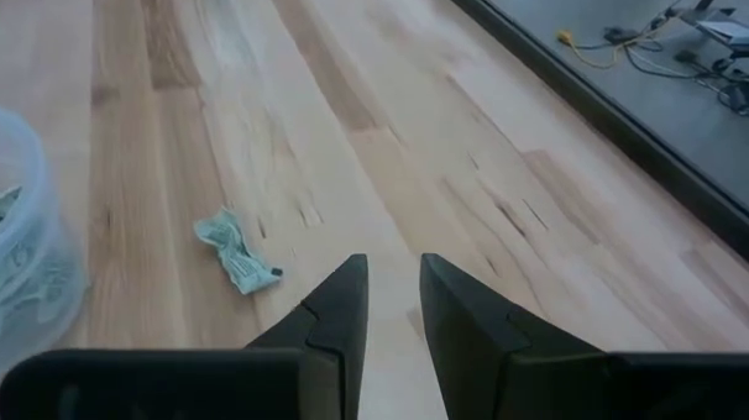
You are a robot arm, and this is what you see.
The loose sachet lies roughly 14cm from the fingertips.
